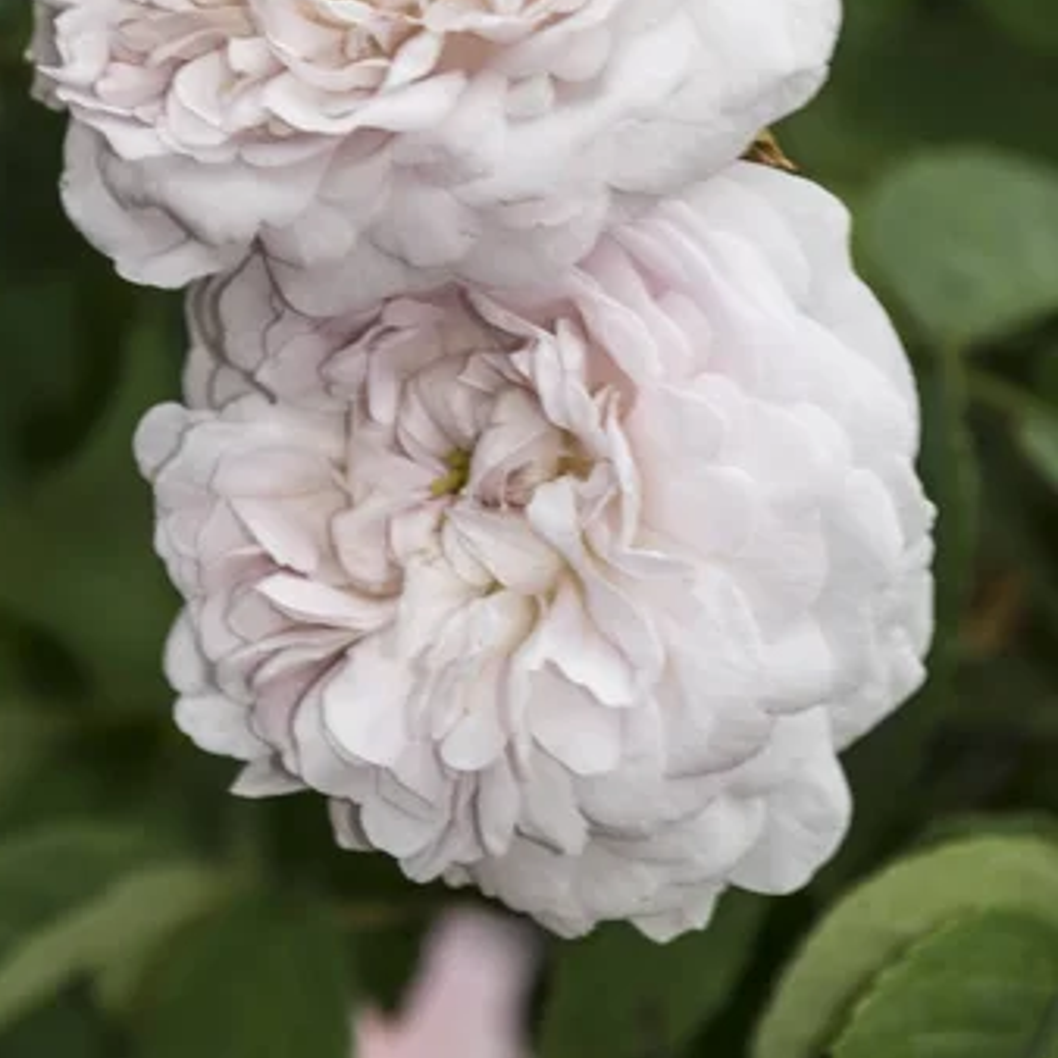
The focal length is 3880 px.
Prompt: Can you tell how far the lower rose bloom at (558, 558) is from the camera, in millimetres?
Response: I'd estimate 355 mm.

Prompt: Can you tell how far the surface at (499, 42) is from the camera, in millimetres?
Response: I'd estimate 343 mm.

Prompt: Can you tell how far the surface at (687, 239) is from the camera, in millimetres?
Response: I'd estimate 350 mm.

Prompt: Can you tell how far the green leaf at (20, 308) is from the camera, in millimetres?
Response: I'd estimate 474 mm.

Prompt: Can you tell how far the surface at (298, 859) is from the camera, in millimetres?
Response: I'd estimate 500 mm.

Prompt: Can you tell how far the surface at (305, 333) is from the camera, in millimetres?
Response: I'd estimate 360 mm.

